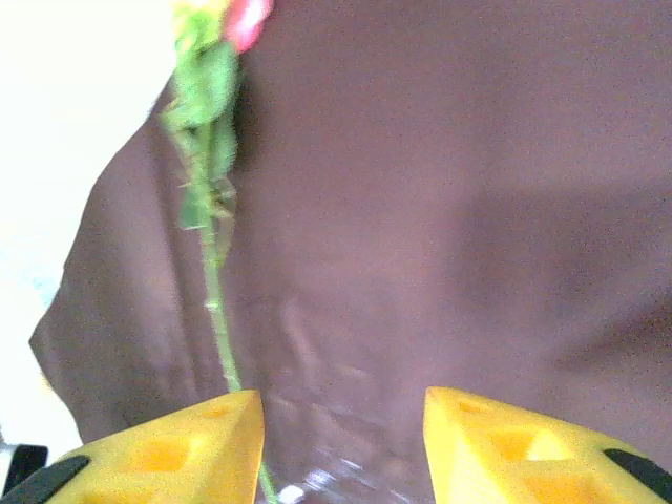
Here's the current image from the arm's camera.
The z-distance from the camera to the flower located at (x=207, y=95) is 22.4cm.
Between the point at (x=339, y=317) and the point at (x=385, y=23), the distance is 14.5cm.
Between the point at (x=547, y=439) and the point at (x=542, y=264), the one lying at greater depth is the point at (x=542, y=264).
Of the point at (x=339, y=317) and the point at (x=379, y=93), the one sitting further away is the point at (x=339, y=317).
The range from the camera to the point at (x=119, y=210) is 30.9cm.
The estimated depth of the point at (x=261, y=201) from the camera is 23.6cm.
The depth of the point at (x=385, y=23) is 18.3cm.
